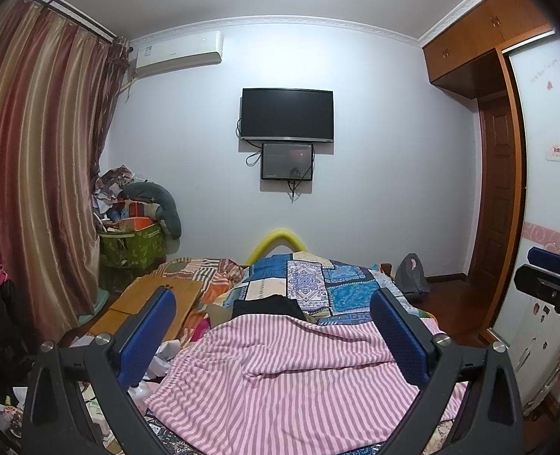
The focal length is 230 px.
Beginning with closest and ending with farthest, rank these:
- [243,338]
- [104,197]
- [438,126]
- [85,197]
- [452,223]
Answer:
[243,338], [85,197], [104,197], [438,126], [452,223]

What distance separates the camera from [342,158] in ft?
5.837

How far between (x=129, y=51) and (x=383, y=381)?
293.0 centimetres

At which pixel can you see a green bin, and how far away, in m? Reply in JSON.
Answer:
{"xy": [131, 245], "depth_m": 1.446}

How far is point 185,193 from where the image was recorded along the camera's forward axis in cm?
182.1

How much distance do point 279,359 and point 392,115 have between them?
2.017 meters

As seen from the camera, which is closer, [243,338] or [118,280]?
[243,338]

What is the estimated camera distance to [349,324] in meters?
0.629

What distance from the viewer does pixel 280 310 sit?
0.728 meters

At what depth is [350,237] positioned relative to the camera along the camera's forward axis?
6.296ft

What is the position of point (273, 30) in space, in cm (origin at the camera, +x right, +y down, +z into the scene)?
(-4.2, -175.4, 152.6)

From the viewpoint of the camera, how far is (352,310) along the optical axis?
0.694m

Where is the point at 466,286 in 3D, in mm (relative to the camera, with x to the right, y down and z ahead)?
(2004, 630, 1836)

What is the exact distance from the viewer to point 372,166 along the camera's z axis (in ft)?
5.873

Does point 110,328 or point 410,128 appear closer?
point 110,328

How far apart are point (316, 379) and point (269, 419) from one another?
14.4cm

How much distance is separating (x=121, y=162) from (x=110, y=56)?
1.091 meters

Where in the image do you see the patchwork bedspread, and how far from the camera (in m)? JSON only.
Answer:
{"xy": [308, 278], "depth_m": 1.002}

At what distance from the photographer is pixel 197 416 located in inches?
11.68

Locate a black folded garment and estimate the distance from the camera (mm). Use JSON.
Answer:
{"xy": [267, 305], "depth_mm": 762}
